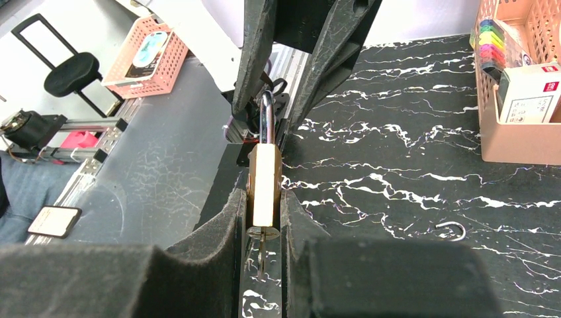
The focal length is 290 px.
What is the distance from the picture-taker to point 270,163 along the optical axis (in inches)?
5.40

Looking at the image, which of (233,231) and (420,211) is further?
(420,211)

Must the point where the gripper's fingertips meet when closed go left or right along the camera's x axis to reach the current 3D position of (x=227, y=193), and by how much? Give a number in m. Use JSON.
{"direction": "left", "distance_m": 0.097}

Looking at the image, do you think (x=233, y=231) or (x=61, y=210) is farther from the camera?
(x=61, y=210)

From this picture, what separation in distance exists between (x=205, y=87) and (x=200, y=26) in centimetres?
36.6

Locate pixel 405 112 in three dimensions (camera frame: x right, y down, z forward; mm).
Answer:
(231, -90, 528)

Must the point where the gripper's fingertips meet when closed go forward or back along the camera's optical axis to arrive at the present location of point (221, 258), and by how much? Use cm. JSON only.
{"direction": "back", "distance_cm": 8.4}

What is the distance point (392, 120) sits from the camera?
1.735 feet

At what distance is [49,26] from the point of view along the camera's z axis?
1621mm

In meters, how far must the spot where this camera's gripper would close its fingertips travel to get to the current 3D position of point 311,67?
0.08

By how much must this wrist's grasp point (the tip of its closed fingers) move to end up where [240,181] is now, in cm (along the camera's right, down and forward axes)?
(-7.2, 2.2, 41.6)

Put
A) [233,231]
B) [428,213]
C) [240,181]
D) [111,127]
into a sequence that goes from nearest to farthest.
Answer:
1. [233,231]
2. [428,213]
3. [240,181]
4. [111,127]

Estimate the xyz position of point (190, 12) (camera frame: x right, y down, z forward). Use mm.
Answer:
(-136, -223, 426)

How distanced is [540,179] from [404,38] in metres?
0.40

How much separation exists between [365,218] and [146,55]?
823 mm

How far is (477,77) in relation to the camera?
51.0 cm

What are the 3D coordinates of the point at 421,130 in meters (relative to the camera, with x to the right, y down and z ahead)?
(0.244, -0.054, 0.496)

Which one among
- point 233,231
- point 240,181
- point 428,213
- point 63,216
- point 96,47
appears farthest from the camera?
point 96,47

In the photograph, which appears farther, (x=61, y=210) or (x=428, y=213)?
(x=61, y=210)

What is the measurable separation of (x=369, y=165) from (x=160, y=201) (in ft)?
1.43

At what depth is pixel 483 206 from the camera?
397 mm

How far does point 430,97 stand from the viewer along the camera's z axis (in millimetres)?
528

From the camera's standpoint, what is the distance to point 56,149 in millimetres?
833

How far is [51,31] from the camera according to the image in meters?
1.63

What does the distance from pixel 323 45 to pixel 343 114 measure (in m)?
0.42

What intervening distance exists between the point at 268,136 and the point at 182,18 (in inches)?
14.52

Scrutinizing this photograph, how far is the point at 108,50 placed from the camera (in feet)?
6.96
